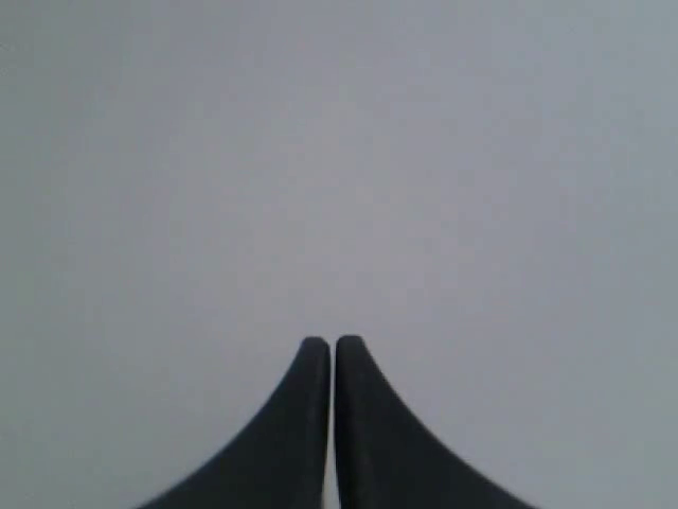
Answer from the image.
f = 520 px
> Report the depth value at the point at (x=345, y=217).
About 31.8 centimetres.
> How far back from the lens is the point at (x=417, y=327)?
30.6 centimetres from the camera.
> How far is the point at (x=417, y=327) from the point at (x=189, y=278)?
Close to 13.8 centimetres.
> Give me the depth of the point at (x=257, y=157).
Looks like 32.5 centimetres.
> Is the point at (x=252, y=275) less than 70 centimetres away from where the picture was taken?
Yes
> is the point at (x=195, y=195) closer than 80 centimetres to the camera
Yes
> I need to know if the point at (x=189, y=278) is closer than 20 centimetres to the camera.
No
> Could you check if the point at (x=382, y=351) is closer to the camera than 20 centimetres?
No
